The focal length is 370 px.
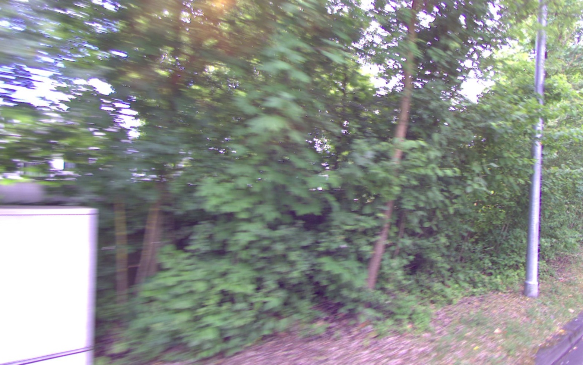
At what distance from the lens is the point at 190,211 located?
10.5ft

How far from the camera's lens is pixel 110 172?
9.39 feet

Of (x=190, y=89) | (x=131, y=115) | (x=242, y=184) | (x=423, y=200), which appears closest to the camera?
(x=242, y=184)

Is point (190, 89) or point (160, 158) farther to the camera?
point (190, 89)

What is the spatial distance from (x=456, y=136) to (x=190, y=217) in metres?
2.82

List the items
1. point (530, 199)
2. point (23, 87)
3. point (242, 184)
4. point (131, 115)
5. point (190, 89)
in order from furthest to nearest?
1. point (530, 199)
2. point (190, 89)
3. point (131, 115)
4. point (242, 184)
5. point (23, 87)

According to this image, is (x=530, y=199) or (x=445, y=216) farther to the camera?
(x=530, y=199)

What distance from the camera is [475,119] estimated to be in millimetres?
3891

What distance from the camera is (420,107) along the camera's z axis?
3463 mm

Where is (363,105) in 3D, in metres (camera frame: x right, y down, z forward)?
(0.76, -0.77, 3.88)

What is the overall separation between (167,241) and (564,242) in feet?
27.6

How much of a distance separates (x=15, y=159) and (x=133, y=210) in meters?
0.89

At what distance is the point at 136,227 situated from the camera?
3160 mm

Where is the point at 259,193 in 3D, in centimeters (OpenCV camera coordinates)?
(-25, 9, 300)

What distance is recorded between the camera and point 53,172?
2924mm

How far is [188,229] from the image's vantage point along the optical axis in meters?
3.32

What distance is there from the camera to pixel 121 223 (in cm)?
308

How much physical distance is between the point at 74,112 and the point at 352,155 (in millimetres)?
2167

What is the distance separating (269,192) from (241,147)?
0.44m

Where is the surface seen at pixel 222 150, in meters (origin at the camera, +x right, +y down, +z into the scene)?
(-0.64, -0.28, 3.54)

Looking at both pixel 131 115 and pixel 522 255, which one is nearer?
pixel 131 115

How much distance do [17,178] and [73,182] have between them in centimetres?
93

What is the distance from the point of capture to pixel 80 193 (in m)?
3.16
